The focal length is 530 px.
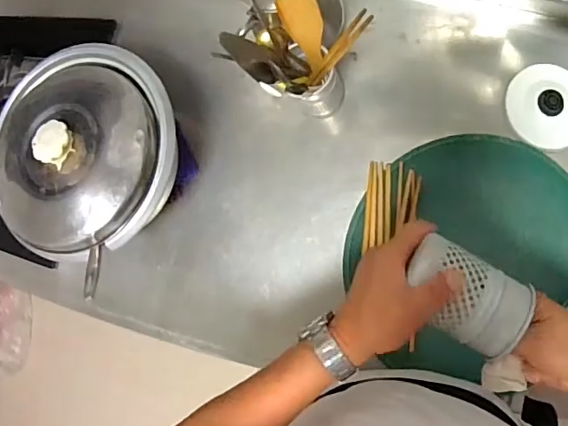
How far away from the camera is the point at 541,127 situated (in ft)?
2.14

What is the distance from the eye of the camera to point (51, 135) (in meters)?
0.59

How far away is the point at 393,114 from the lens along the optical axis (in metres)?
1.14

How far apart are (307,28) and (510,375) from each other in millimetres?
436

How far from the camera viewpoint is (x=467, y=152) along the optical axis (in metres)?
0.68

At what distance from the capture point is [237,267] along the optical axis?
748mm

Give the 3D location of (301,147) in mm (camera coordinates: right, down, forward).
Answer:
(24, -94, 768)

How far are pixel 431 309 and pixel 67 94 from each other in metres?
0.52

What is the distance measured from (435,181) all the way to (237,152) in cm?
28.7

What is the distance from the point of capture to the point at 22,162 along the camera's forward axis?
0.62m

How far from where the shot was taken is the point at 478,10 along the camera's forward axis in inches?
36.57

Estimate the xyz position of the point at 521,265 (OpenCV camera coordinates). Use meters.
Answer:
(0.311, 0.071, 0.652)

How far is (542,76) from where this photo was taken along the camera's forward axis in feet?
2.13

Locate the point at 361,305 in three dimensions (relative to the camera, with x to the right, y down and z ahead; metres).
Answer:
(0.062, 0.075, 0.427)

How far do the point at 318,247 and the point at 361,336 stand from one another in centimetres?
31.7

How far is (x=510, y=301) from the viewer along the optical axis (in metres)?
0.40
